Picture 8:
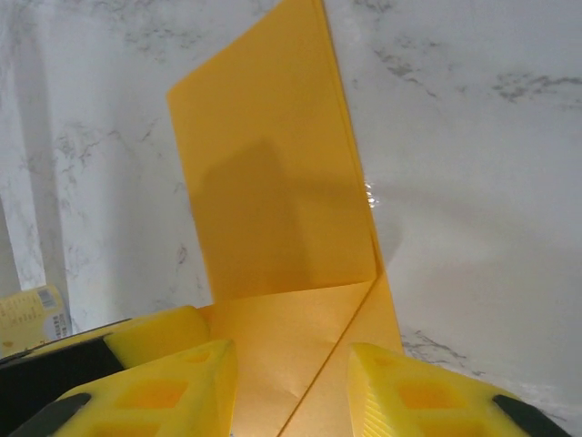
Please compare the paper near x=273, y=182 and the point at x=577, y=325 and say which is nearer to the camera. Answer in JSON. {"result": "point at x=577, y=325"}
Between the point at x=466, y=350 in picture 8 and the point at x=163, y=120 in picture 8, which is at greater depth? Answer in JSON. {"result": "point at x=163, y=120 in picture 8"}
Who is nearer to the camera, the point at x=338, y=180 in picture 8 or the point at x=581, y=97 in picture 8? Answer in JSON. {"result": "point at x=581, y=97 in picture 8"}
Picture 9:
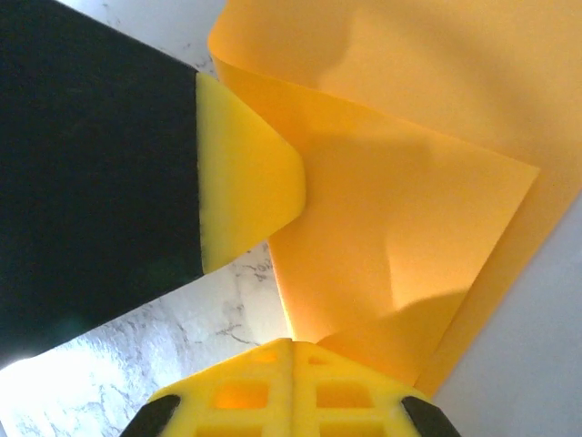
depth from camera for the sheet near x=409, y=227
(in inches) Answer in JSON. {"result_in": 3.1}
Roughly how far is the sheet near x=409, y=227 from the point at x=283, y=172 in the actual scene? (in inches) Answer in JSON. {"result_in": 1.2}
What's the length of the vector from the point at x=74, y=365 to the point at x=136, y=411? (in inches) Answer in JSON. {"result_in": 1.8}
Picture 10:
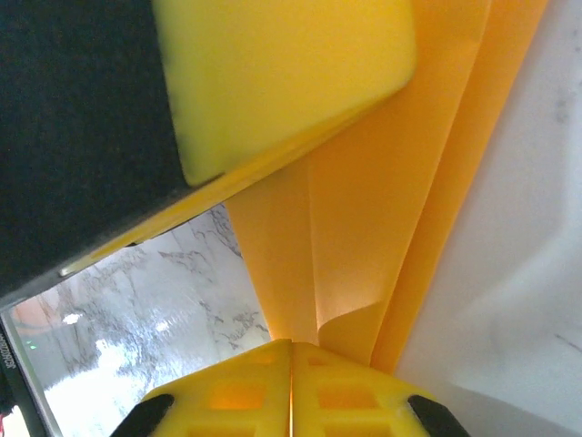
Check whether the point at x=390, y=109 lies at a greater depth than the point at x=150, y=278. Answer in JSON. {"result": false}
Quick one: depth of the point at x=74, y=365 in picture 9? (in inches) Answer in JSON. {"result_in": 6.5}
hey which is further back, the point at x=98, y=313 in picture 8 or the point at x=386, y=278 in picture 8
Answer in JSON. {"result": "point at x=98, y=313 in picture 8"}
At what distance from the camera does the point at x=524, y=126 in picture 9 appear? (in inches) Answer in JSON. {"result_in": 2.7}
